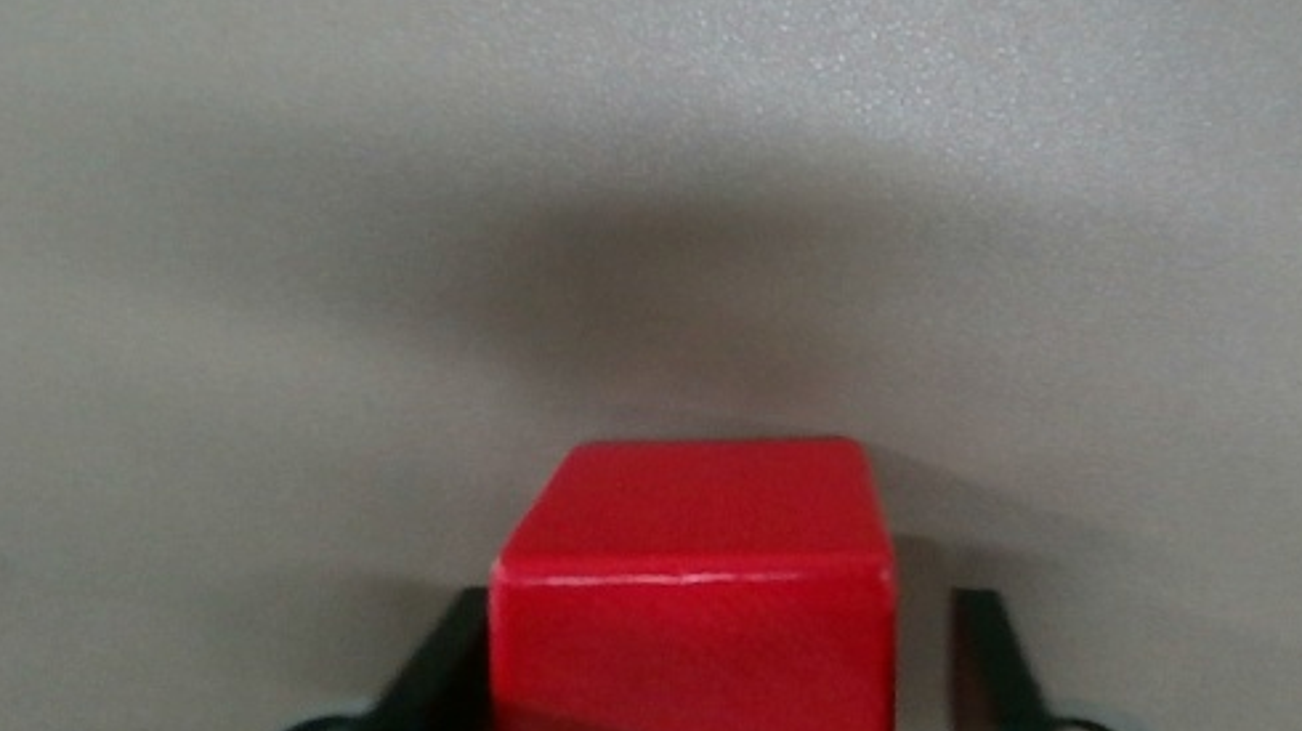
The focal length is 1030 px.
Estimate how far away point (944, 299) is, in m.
0.171
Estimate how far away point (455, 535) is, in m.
0.174
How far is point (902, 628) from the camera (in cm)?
17.8
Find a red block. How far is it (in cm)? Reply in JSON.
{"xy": [689, 591], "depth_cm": 12.2}
